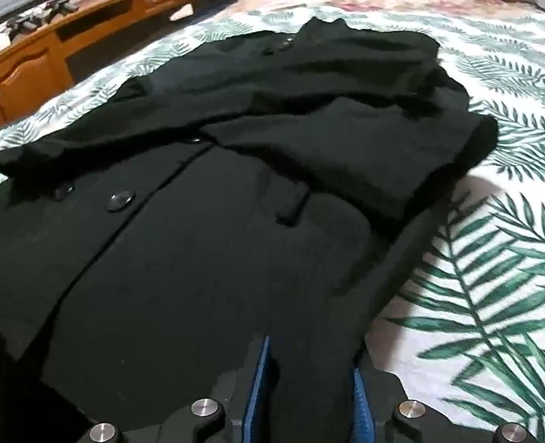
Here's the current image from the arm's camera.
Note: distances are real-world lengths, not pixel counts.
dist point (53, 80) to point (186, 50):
87.3 cm.
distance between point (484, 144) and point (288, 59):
23.5 cm.
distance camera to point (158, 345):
14.1 cm.
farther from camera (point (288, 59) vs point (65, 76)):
Point (65, 76).
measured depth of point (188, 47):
68.2 cm.
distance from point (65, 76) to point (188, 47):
88.6 cm.
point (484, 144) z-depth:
16.5 cm.
